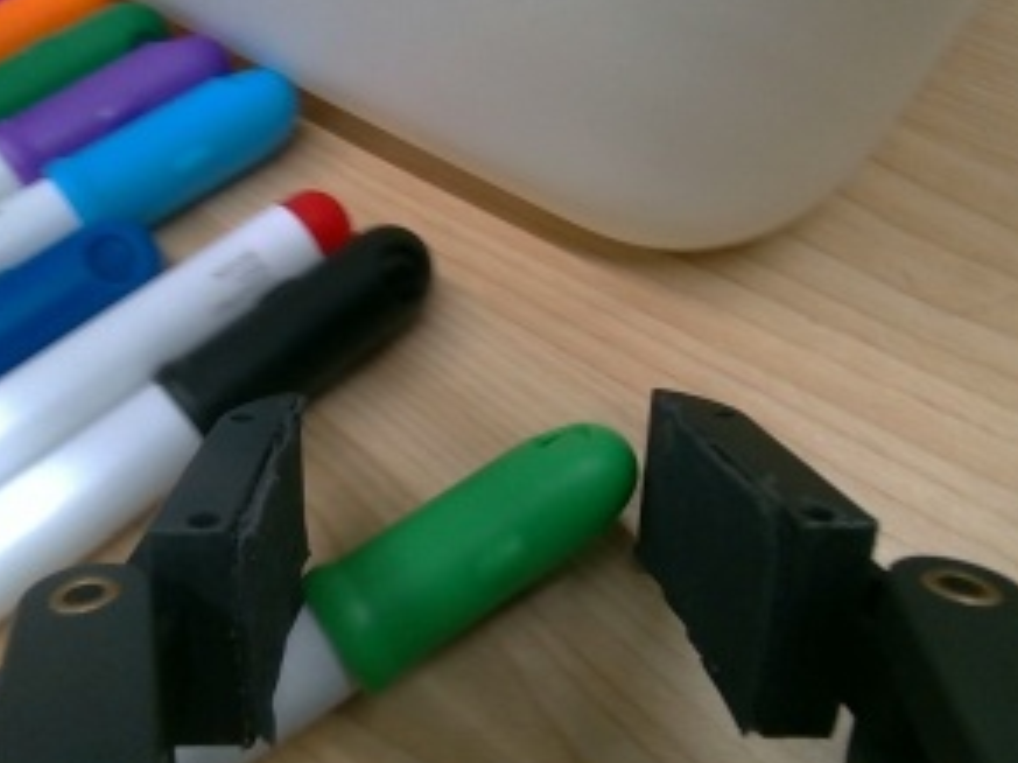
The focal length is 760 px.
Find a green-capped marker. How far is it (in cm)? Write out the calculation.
Position in the image: (393, 600)
Endpoints: (329, 640), (631, 456)
Apparent span = √((631 - 329)² + (640 - 456)²) = 354 px
Physical span ≈ 4.3 cm
Depth = focal length × physical span / apparent span = 760 × 4.3 / 354 = 9.2 cm
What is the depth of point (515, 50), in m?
0.106
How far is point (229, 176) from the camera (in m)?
0.143
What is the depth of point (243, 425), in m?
0.085
